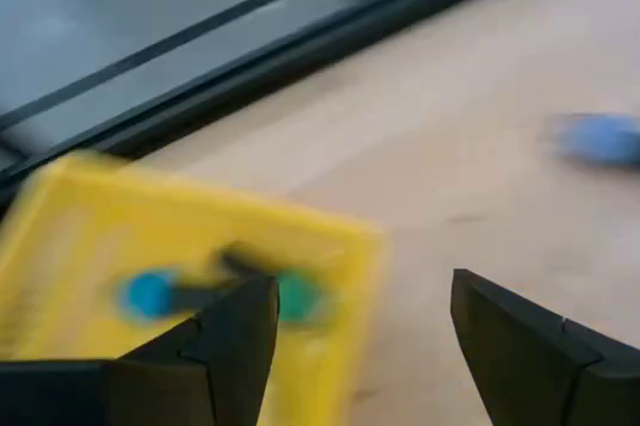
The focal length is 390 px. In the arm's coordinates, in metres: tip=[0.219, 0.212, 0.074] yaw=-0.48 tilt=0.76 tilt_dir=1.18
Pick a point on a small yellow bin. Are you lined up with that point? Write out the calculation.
Small yellow bin: at (108, 221)
Going straight down, the gripper lands at: (365, 322)
Gap right in the image ≈ -0.133 m
Gap up in the image ≈ 0.052 m
Image right, in the arm's axes = (cos(yaw), sin(yaw)) = (cos(-0.48), sin(-0.48)) = (0.887, -0.462)
Image up, in the arm's axes = (-sin(yaw), cos(yaw)) = (0.462, 0.887)
Move = gap right × image right + gap up × image up = -0.133 × (0.887, -0.462) + 0.052 × (0.462, 0.887) = (-0.094, 0.108) m
Goal = tip + move = (0.219, 0.212) + (-0.094, 0.108) = (0.125, 0.320) m
Length of the move = √((-0.094)² + 0.108²) = 0.143 m
Lined up (within 0.02 m)? 0.143 ≥ 0.02, so no
